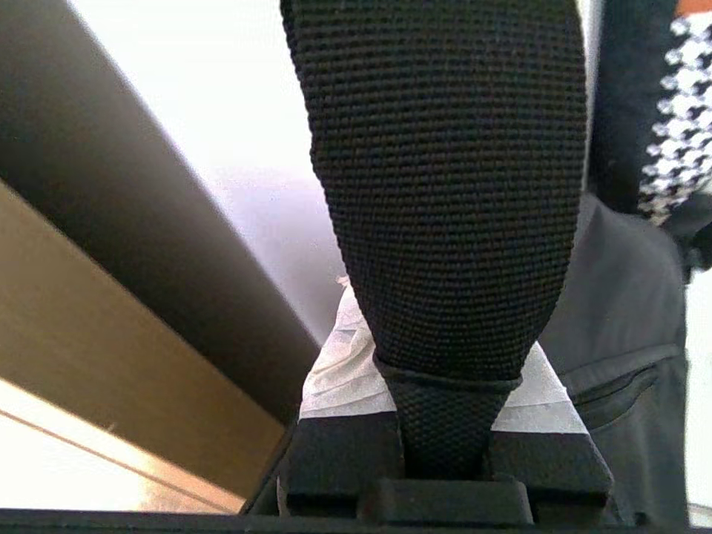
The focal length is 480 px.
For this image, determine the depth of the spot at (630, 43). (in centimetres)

About 41.0 centimetres.

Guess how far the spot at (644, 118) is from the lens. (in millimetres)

About 440 millimetres.

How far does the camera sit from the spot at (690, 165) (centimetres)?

About 45.9 centimetres.

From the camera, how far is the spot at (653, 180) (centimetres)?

About 47.5 centimetres.

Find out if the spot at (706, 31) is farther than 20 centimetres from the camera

Yes.

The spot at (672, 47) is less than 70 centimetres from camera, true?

Yes.

